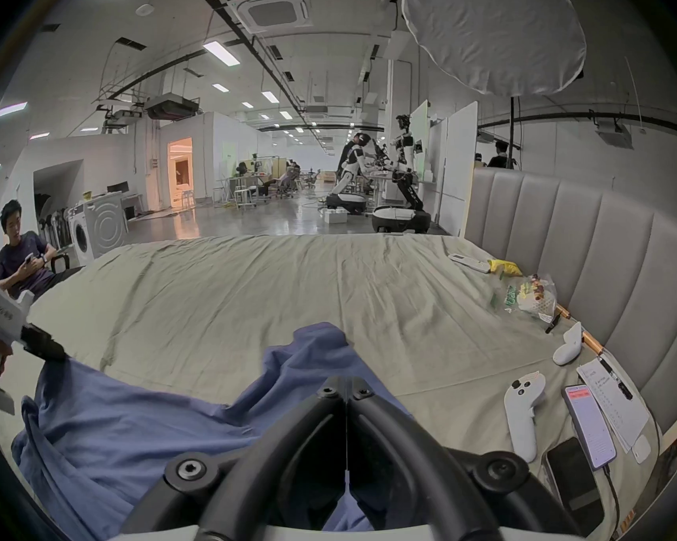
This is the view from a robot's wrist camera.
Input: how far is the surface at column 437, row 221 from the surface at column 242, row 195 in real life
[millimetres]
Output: 4243 mm.
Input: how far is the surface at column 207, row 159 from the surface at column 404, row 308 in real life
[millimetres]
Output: 7528 mm.
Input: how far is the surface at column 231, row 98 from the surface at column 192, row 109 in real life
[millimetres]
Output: 1308 mm.
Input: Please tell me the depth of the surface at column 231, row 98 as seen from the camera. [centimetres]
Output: 533.4 cm.
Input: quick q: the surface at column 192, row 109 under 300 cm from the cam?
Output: No.
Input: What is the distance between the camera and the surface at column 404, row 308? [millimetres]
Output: 448 mm.
